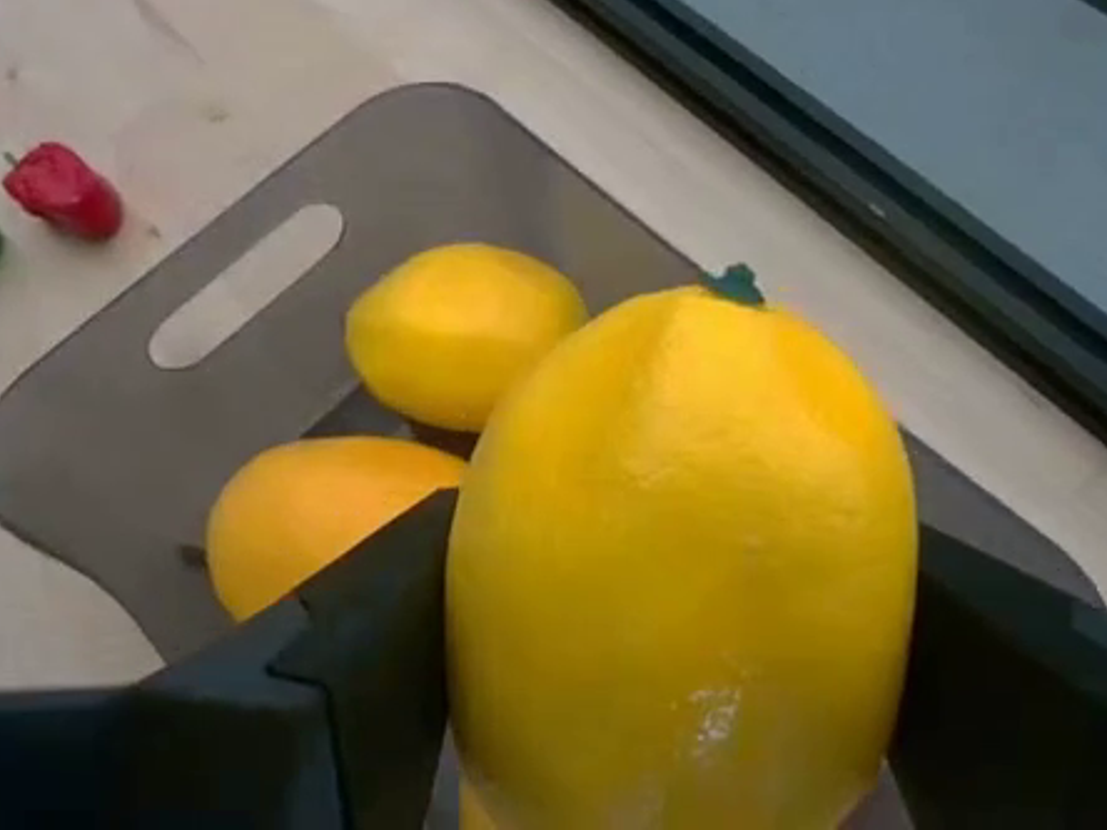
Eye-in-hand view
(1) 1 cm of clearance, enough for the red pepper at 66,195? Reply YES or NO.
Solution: NO
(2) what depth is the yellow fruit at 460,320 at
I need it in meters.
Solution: I'd say 0.198 m.
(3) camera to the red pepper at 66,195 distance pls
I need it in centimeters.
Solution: The depth is 26.7 cm.
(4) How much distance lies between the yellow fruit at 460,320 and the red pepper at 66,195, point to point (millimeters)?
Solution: 166 mm
